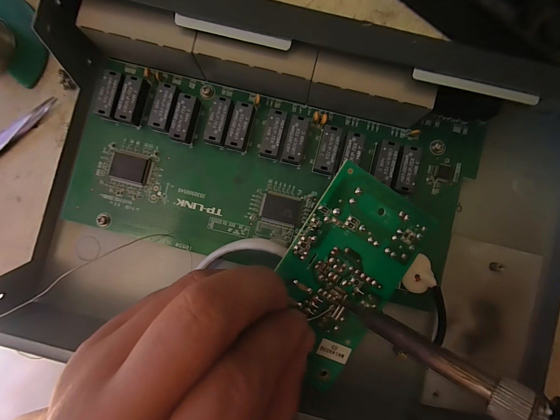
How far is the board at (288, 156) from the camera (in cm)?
14.8
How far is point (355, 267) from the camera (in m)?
0.11
